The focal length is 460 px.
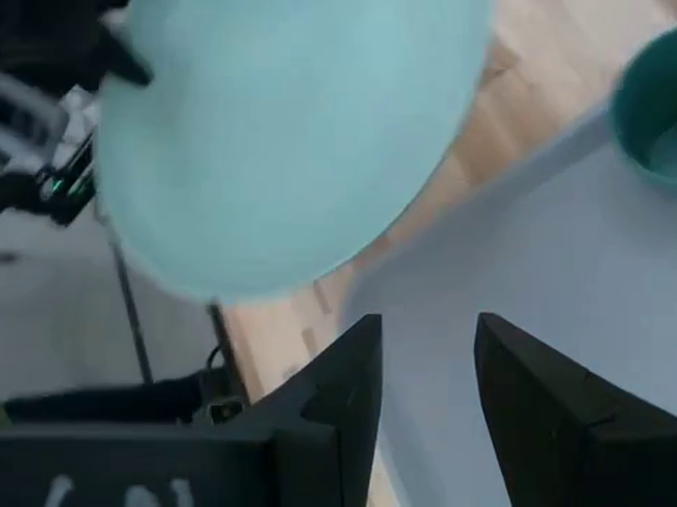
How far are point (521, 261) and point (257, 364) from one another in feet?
0.992

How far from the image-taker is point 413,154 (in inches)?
8.21

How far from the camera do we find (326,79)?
0.264 m

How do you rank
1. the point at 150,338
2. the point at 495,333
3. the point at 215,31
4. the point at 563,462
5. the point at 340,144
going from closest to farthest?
1. the point at 563,462
2. the point at 495,333
3. the point at 340,144
4. the point at 215,31
5. the point at 150,338

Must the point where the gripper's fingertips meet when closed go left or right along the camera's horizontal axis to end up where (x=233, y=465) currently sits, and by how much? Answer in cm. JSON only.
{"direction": "left", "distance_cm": 3.0}

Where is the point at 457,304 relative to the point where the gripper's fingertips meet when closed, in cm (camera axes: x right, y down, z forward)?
(7.5, 2.2, 25.6)

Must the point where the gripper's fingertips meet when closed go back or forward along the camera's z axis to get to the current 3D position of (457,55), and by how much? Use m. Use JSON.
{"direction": "forward", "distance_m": 0.092}

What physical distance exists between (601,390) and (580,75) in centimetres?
32.9

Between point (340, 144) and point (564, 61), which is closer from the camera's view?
point (340, 144)

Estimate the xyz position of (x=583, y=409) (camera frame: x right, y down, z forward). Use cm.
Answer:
(3.4, 2.2, 5.9)

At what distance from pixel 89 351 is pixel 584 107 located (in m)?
2.102

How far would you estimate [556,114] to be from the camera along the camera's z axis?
12.93 inches

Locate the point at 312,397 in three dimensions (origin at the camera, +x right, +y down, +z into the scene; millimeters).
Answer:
(-4, 21, 66)

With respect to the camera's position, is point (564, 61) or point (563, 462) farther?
point (564, 61)

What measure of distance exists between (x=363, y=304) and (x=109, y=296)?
2090mm

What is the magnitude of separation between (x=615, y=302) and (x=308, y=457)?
0.306m

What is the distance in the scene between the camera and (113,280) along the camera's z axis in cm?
226.6

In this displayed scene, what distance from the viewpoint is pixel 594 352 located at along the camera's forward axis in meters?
0.295

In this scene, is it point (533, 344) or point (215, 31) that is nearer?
point (533, 344)

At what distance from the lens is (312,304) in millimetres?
461

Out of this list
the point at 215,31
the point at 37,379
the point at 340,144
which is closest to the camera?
the point at 340,144

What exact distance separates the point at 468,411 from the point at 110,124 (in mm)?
325

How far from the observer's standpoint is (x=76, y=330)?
2.008 meters

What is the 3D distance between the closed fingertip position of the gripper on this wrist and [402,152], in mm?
129

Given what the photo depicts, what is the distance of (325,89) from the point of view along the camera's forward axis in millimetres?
264

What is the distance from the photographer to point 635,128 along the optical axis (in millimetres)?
246

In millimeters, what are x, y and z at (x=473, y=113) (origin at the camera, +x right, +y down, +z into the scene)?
(113, -117, 371)
